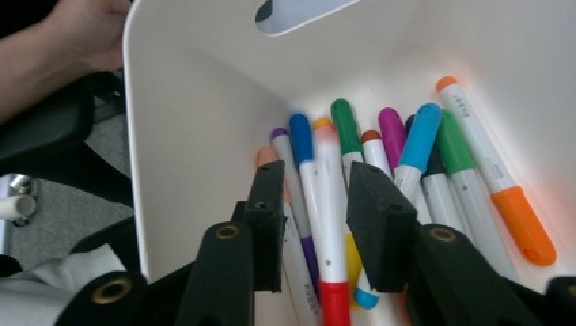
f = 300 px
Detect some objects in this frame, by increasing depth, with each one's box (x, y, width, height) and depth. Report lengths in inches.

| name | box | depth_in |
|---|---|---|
| white plastic bin | [125, 0, 451, 291] | 6.2 |
| orange marker | [436, 76, 121, 190] | 6.7 |
| blue marker | [394, 103, 48, 99] | 7.1 |
| green marker | [436, 110, 82, 171] | 7.3 |
| purple marker | [379, 107, 27, 64] | 7.9 |
| green marker | [331, 98, 33, 89] | 8.4 |
| purple marker | [270, 128, 49, 167] | 8.7 |
| black office chair | [0, 72, 139, 198] | 10.6 |

